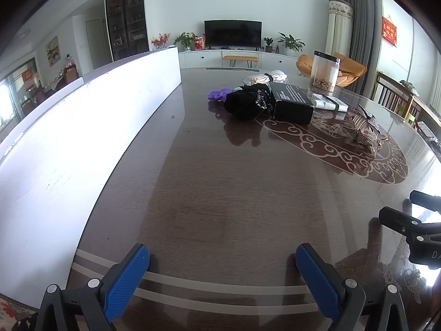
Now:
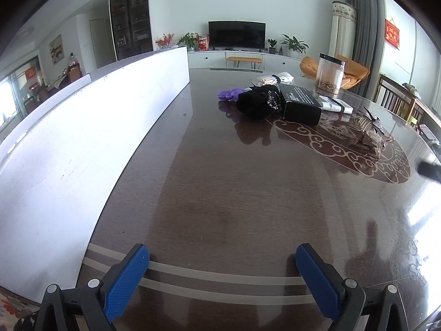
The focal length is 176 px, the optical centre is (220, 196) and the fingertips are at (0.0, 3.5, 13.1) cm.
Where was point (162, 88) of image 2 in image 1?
[150, 90]
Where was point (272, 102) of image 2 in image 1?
[261, 102]
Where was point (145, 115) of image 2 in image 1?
[133, 119]
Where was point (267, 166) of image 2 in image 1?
[254, 169]
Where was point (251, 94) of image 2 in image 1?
[238, 94]
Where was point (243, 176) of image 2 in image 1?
[228, 180]
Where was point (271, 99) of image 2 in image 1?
[260, 98]
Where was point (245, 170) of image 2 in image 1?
[230, 174]
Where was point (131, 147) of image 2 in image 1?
[118, 153]
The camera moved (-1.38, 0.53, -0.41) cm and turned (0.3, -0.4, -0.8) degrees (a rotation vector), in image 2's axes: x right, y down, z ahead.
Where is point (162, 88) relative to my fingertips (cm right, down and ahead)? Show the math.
Match in image 1: (150, 90)
Lens distortion: too large to triangulate
Estimated depth ~ 23.4 cm
Right of the camera ~ -9.5 cm
Down from the camera ~ -17.4 cm
From the fingertips = (right, down, depth) - fingertips = (-9.5, -17.4, 23.4) - (0.0, 3.5, 13.1) = (-9.5, -20.9, 10.3) cm
Between the fingers? no
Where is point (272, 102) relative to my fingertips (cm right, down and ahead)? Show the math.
Match in image 1: (261, 102)
Lens distortion: too large to triangulate
Estimated depth ~ 20.5 cm
Right of the camera ~ 7.0 cm
Down from the camera ~ -12.6 cm
From the fingertips = (right, down, depth) - fingertips = (7.0, -12.6, 20.5) - (0.0, 3.5, 13.1) = (7.0, -16.1, 7.4) cm
Between the fingers? no
